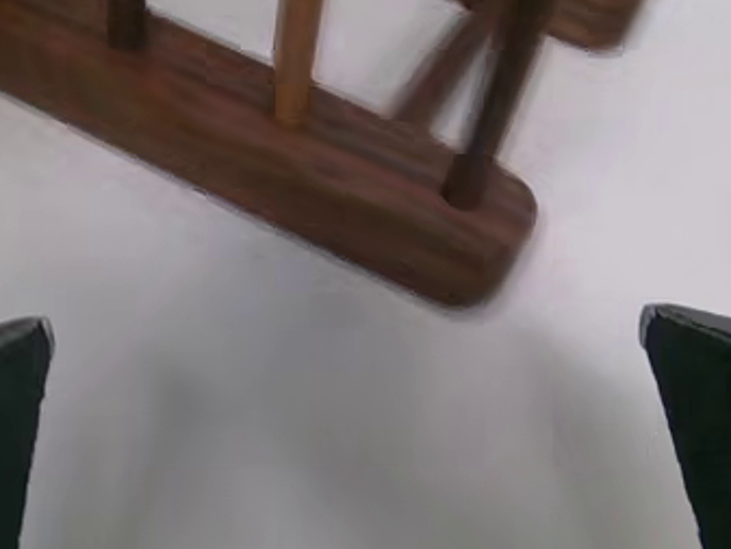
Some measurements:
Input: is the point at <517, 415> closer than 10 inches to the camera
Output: Yes.
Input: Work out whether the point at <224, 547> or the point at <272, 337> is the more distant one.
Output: The point at <272, 337>.
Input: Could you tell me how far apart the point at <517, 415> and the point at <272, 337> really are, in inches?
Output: ~1.9 inches.
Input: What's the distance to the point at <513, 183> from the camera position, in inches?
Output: ~6.8 inches.
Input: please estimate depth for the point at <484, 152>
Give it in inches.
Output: ~6.2 inches.
